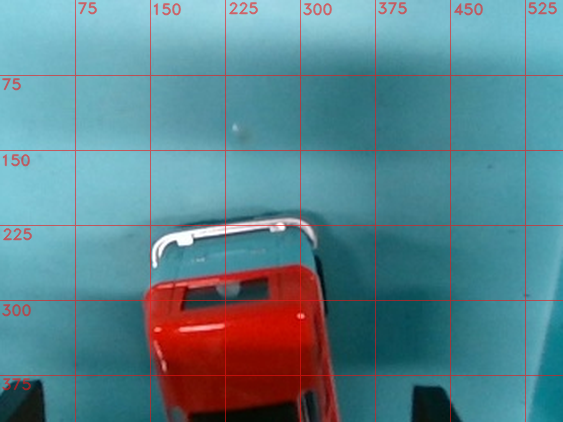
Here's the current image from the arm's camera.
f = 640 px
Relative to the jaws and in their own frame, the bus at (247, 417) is 0.4 centimetres to the right, 0.3 centimetres down and 0.2 centimetres back.
